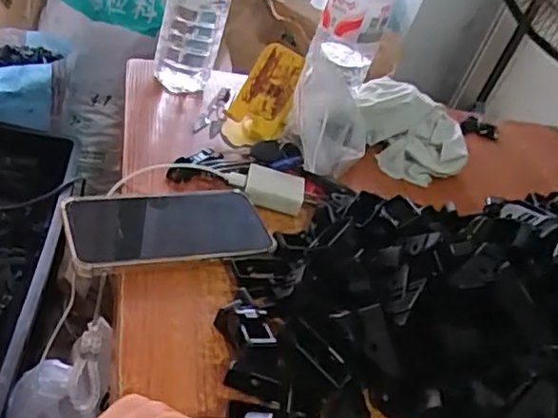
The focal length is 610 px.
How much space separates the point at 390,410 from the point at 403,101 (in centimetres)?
36.6

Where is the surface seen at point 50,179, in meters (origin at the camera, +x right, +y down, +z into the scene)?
(-0.412, -0.054, 1.043)

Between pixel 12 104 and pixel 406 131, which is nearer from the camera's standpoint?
pixel 406 131

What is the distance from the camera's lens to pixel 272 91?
2.005ft

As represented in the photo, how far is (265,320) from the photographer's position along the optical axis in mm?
401

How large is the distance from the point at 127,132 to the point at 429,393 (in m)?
0.342

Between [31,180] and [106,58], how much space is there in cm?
29.0

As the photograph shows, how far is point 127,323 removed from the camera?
1.346ft

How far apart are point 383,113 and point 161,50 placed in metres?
0.255

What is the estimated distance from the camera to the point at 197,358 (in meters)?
0.405

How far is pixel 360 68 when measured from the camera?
0.660 meters

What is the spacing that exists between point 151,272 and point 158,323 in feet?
0.144

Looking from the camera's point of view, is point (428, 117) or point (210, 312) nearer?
point (210, 312)

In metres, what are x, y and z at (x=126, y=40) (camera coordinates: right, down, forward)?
(-0.288, -0.323, 1.113)

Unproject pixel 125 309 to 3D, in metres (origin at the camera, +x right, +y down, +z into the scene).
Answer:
(-0.108, 0.071, 0.417)

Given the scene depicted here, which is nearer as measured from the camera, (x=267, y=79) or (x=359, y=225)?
(x=359, y=225)

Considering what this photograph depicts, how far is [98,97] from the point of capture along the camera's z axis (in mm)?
1181

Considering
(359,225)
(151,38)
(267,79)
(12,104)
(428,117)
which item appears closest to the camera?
(359,225)

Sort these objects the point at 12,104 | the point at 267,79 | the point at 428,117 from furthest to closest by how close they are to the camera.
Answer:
the point at 12,104, the point at 428,117, the point at 267,79

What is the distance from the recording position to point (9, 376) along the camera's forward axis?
654mm

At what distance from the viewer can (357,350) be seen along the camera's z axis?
409 millimetres

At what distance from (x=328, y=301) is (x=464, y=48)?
151.4cm

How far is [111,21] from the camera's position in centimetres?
114.9
